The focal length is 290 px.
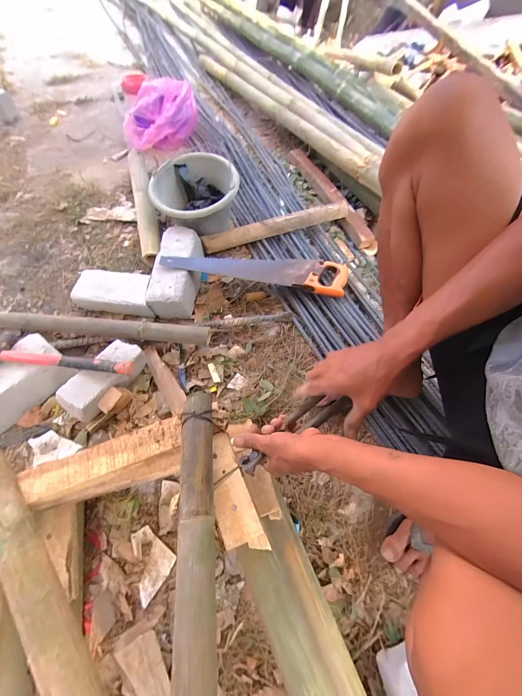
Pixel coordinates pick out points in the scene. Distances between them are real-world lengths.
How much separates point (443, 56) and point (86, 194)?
171.5cm

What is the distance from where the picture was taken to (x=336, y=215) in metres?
0.958

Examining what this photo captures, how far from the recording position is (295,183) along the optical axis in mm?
1138

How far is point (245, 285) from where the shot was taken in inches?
34.00

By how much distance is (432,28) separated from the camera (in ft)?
5.050

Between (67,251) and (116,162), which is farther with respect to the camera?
(116,162)

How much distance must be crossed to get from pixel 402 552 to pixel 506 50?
208.4 cm

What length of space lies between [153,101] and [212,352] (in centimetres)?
110.7

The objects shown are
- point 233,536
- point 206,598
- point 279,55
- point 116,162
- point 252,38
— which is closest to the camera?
point 206,598

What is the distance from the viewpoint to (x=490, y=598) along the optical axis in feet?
0.754

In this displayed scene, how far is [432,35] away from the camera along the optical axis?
1527mm

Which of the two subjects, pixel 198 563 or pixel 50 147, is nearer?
pixel 198 563

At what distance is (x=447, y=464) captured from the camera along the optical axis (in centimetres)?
30.5

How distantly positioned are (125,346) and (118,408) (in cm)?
13.8

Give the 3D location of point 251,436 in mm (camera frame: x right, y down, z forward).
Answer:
(-15, 142, 460)

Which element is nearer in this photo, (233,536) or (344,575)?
(233,536)

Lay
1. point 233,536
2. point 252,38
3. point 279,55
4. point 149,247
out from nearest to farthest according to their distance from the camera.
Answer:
1. point 233,536
2. point 149,247
3. point 279,55
4. point 252,38

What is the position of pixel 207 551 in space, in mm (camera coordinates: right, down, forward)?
(-66, 252, 356)

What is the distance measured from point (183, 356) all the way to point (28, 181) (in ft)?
3.191

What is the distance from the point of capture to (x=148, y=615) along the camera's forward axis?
49.0cm

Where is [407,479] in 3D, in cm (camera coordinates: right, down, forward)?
(15.4, 13.8, 30.3)

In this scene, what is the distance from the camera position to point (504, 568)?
0.795 feet

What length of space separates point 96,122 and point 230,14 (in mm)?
1395
